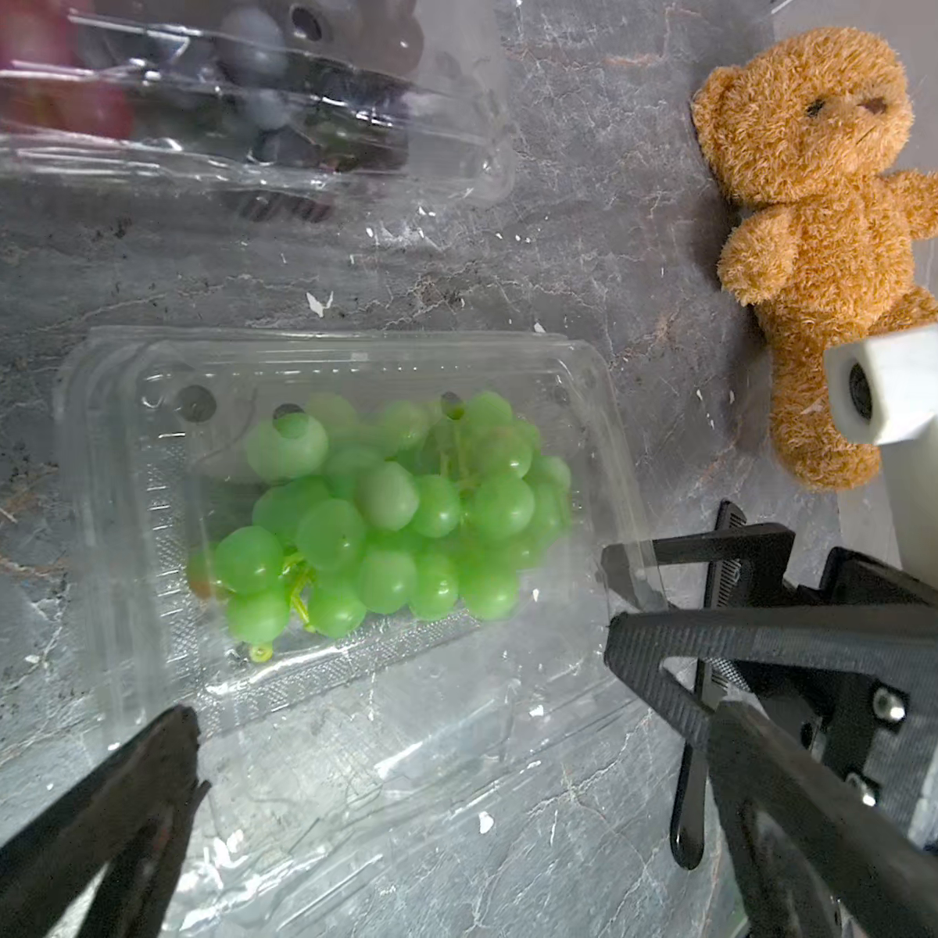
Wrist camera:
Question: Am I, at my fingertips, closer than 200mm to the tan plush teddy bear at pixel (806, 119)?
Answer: Nope

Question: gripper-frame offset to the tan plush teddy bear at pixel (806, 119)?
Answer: Right: 236mm / up: 114mm / forward: 347mm

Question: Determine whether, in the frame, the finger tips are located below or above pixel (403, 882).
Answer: Above

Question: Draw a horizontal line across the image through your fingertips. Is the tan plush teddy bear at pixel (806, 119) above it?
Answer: Yep

